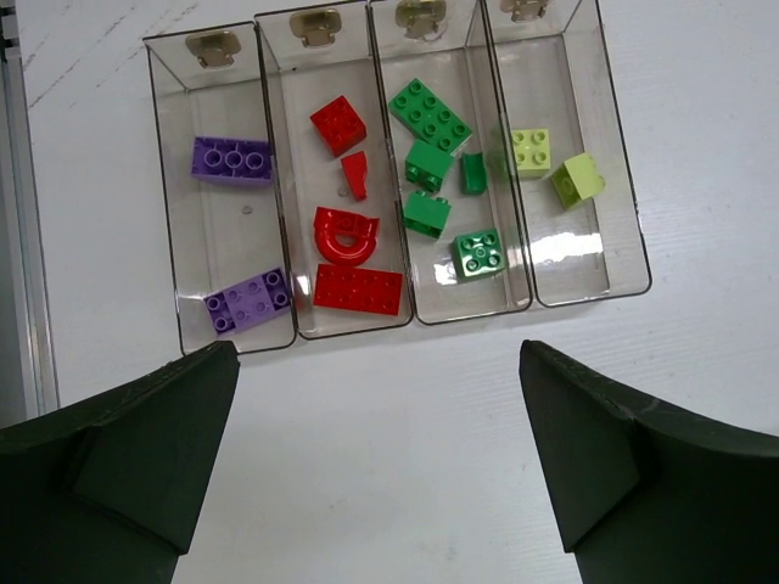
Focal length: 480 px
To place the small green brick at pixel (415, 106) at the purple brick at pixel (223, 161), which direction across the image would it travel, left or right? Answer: left
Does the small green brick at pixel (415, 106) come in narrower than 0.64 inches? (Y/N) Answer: N.
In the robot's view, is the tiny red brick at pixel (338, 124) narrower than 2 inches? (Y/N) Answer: Y.
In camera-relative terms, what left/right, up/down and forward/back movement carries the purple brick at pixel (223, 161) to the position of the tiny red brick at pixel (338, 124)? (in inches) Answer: right: 3.5, up: 1.1, forward: 0.1
